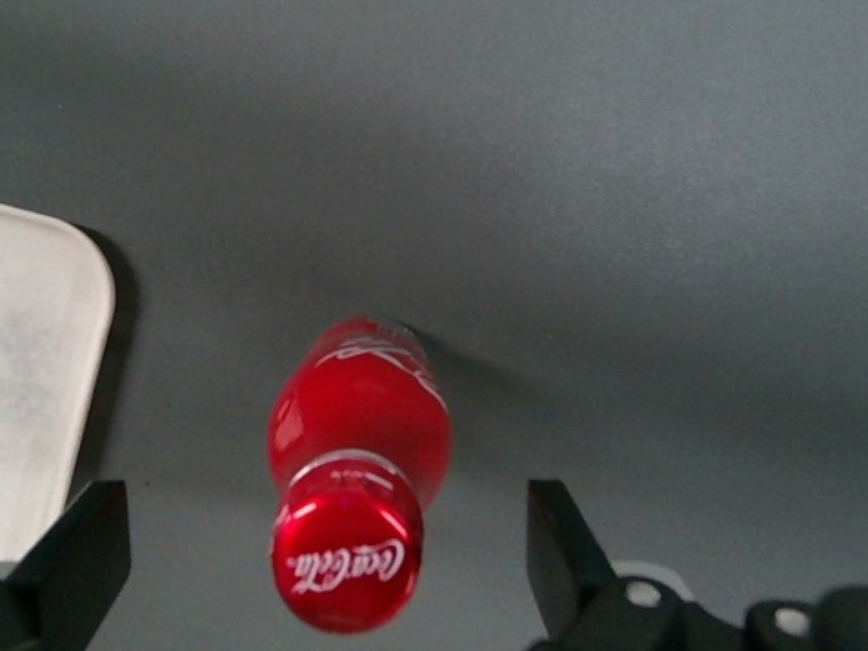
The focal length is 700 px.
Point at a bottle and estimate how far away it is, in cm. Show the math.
Pixel: (361, 428)
Opposite edges: (272, 474), (444, 474)
Apparent size = 444 − 272 = 172 px
Physical size ≈ 4.4 cm
Distance = focal length × physical size / apparent size = 700 × 4.4 / 172 = 17.9 cm
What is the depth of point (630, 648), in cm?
8.4
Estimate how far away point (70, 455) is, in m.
0.296
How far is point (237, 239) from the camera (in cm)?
29.8
